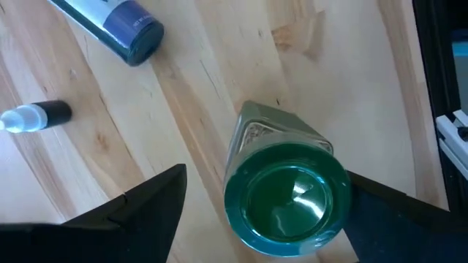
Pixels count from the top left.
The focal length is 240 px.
**Suppose the green-lidded jar located at 287,199 is rotated so it points at the small dropper bottle located at 33,116. Does it then point right or left in the camera's view?**
Left.

**When the small dropper bottle located at 33,116 is dragged toward the photo's centre, which side of it leads, right or left?**
Right.

